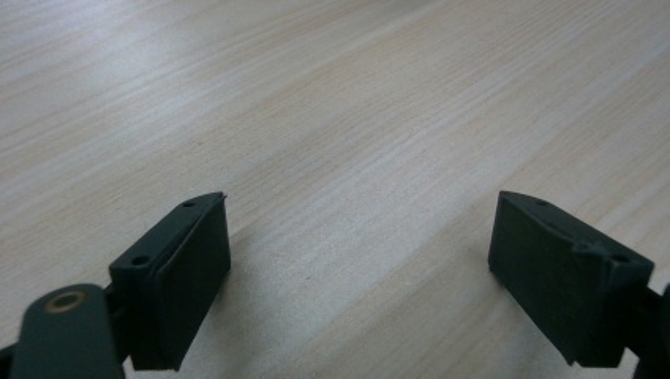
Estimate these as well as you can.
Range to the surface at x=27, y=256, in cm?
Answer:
Depth: 10 centimeters.
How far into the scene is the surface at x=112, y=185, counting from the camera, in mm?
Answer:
Somewhere near 116 millimeters.
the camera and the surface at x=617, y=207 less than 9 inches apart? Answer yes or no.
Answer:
Yes.
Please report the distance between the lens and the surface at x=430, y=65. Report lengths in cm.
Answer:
It's roughly 14 centimeters from the lens.
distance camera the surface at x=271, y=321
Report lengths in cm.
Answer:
Depth: 10 centimeters.
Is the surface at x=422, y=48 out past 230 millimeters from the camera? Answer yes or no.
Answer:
No.
